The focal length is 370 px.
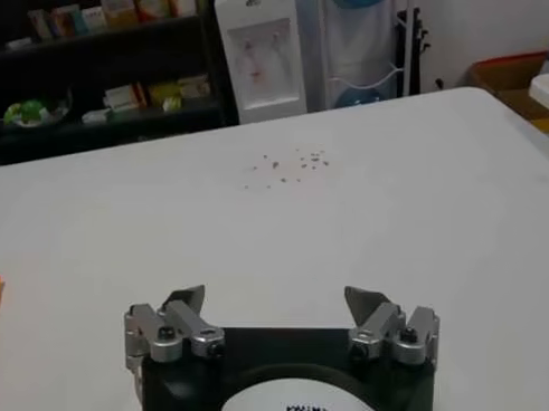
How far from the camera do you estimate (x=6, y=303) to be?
37.6cm

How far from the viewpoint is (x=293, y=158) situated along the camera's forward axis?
51.7 centimetres

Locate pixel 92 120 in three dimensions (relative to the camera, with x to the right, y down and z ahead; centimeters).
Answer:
(-89.3, -41.8, 174.6)

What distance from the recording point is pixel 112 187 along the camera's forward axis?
536 millimetres

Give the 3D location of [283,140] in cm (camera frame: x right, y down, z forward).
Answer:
(1.3, -10.0, 56.4)

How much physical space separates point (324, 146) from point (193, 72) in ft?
4.938

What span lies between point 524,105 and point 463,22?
1.639ft

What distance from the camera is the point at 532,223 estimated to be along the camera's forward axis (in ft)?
1.155

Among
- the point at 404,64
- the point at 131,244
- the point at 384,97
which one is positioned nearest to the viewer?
the point at 131,244

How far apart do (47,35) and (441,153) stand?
1.929 meters

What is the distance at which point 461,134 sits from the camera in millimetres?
496

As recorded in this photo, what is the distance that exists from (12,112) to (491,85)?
234.0 cm

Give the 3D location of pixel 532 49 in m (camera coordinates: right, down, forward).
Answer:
(1.254, -0.759, 1.831)

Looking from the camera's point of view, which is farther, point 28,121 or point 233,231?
point 28,121

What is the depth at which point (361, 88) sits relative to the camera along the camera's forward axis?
5.097ft

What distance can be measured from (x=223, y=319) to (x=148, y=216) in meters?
0.205

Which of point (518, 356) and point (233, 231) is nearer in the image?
point (518, 356)

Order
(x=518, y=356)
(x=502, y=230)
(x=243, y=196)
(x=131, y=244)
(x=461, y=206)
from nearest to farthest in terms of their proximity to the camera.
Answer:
(x=518, y=356), (x=502, y=230), (x=461, y=206), (x=131, y=244), (x=243, y=196)

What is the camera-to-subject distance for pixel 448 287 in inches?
12.28

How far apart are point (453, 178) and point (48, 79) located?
2074 millimetres

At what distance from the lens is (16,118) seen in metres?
1.698

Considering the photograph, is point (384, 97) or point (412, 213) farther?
point (384, 97)

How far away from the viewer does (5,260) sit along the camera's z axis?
0.436 m
